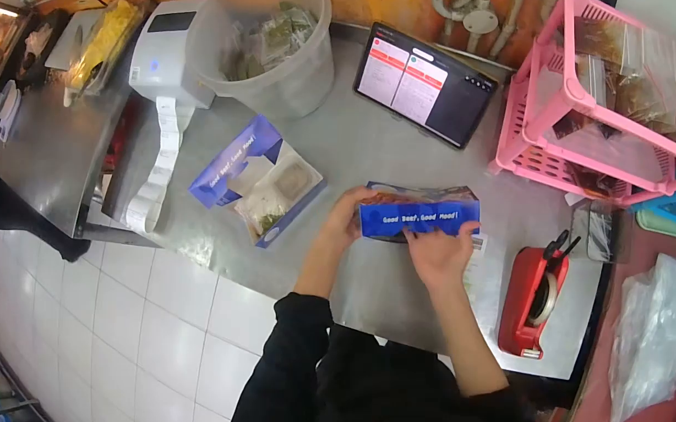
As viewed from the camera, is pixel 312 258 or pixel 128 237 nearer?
pixel 312 258

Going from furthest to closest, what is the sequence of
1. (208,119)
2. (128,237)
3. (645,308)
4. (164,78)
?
(128,237)
(208,119)
(164,78)
(645,308)

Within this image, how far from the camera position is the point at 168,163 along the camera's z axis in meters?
0.711

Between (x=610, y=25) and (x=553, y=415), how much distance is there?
1.137m

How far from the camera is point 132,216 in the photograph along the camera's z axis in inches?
25.72

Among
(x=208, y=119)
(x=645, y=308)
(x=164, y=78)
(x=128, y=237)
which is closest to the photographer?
(x=645, y=308)

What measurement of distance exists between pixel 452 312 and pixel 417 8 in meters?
0.552

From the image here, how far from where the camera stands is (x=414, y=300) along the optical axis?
0.602 metres

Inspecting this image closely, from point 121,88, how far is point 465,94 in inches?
32.31

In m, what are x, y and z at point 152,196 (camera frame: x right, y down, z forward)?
(-0.413, -0.028, 0.670)

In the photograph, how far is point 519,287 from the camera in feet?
1.731

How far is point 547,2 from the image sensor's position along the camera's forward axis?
0.385 meters

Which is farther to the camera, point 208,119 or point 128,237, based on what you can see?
point 128,237

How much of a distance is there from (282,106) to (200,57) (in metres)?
0.197

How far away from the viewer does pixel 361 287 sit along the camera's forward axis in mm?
615

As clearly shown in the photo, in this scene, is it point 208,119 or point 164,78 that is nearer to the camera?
point 164,78

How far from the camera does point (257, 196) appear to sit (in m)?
0.632

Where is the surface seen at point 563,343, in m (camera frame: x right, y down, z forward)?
(0.425, 0.265, 0.512)

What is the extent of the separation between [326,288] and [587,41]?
0.495 metres

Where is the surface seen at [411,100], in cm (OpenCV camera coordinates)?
(13.5, -21.0, 60.9)

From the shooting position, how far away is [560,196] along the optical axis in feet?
1.869

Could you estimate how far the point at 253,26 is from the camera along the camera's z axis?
627 millimetres

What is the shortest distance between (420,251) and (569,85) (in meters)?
0.314
